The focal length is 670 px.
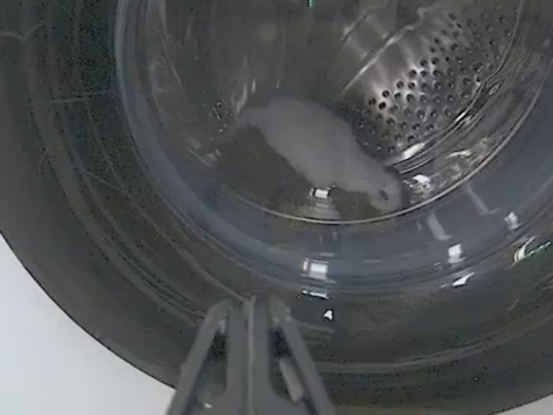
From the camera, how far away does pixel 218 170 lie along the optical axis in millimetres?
467

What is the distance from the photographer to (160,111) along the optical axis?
1.436ft

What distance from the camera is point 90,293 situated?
0.430 m

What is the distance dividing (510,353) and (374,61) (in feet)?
0.692

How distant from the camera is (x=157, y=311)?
437mm

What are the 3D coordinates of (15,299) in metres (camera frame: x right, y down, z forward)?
(-0.191, 0.067, 0.473)

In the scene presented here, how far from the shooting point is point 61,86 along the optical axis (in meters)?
0.393

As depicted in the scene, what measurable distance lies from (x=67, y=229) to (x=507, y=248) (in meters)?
0.285

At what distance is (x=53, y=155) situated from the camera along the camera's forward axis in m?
0.402

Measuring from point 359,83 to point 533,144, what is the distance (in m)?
0.125

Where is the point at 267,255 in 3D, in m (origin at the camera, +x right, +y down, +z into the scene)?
(-0.007, 0.036, 0.482)

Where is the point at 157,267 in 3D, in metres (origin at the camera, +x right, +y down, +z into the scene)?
(-0.079, 0.041, 0.434)

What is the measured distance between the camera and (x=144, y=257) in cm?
43.0

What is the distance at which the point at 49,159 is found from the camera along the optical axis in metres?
0.401

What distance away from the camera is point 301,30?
1.428ft

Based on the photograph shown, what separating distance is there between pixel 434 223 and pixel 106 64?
246 millimetres

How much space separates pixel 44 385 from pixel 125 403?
0.214 feet

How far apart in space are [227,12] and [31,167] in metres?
0.154
